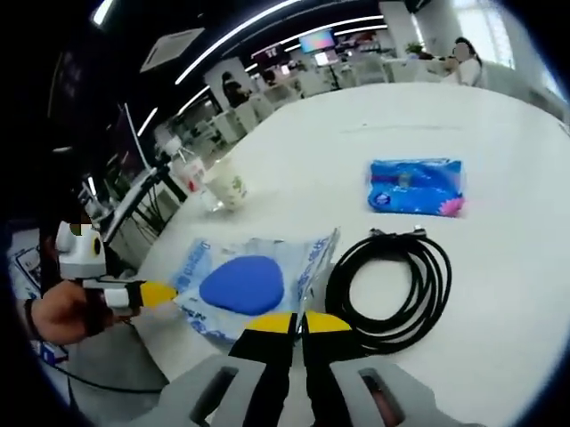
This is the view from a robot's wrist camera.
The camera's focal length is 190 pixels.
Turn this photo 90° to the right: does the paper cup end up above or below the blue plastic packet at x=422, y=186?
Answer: Above
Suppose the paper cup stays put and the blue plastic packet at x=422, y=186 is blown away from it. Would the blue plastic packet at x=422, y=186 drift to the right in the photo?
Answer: Yes
